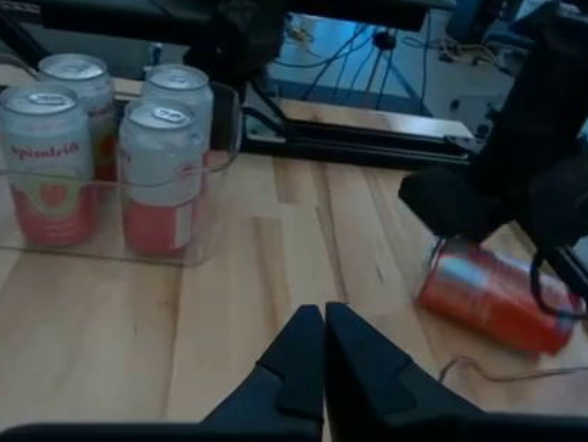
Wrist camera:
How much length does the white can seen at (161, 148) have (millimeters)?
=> 129 millimeters.
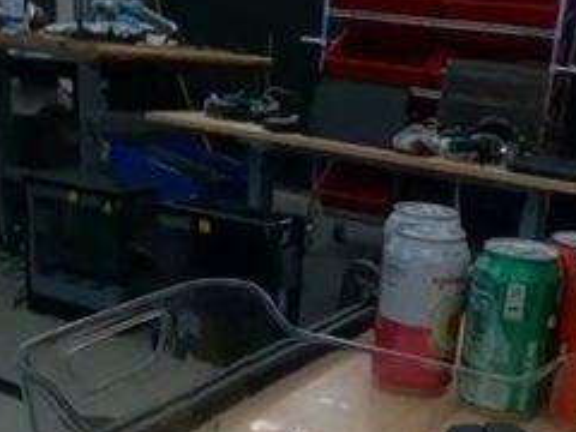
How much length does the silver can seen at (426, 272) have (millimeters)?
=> 122 millimeters.
